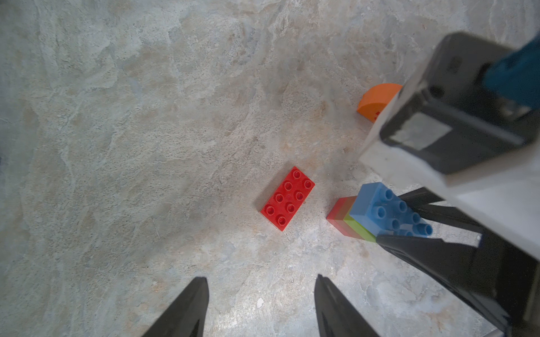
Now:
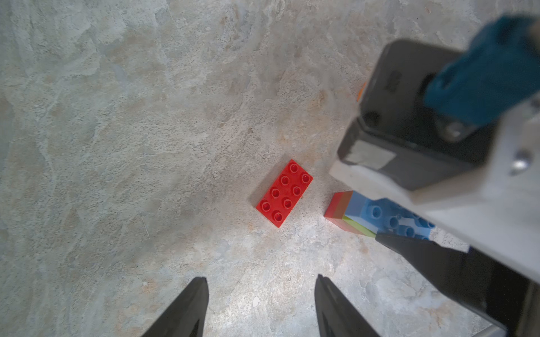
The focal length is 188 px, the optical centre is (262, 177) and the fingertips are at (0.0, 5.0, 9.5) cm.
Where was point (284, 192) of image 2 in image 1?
[287, 197]
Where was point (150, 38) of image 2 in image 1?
[163, 54]
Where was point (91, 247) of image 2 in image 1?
[106, 247]
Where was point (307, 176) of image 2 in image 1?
[309, 182]
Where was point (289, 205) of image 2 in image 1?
[292, 210]
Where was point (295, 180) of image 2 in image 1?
[298, 185]
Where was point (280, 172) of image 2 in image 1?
[283, 178]
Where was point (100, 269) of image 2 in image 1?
[113, 269]
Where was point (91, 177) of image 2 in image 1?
[107, 181]
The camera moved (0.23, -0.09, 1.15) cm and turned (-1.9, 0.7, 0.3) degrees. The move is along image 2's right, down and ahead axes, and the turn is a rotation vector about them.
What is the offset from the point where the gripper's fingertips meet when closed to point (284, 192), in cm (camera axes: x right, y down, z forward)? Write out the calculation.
Match in image 1: (287, 197)
Lens distortion: small
With the camera's turn undone = (287, 197) rotated by (1.9, -0.7, -0.3) degrees = (285, 191)
Disparity in x = 285 - 284 = 1 px, too small to triangulate
Depth by eye ≈ 19.5 cm
Right of the camera = (x - centre x) * depth / focal length = (284 - 262) * 19.5 / 188 = 2.3 cm
Down from the camera = (y - centre y) * depth / focal length = (192 - 177) * 19.5 / 188 = 1.6 cm
Offset = (right, down, depth) - fingertips = (2.3, 1.6, 19.5) - (0.0, 5.0, 9.5) = (2.3, -3.4, 10.0) cm
Is that point where the fingertips would close? no
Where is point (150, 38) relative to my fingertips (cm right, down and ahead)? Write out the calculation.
Match in image 1: (163, 54)
Lens distortion: small
With the camera's turn undone = (163, 54) rotated by (1.9, -0.7, -0.3) degrees = (157, 45)
Disparity in x = 157 - 150 = 7 px, too small to triangulate
Depth by eye ≈ 21.1 cm
Right of the camera ≈ -12.6 cm
Down from the camera ≈ -14.6 cm
Offset = (right, down, depth) - fingertips = (-12.6, -14.6, 21.1) - (0.0, 5.0, 9.5) = (-12.6, -19.6, 11.6) cm
Is that point where the fingertips would close? no
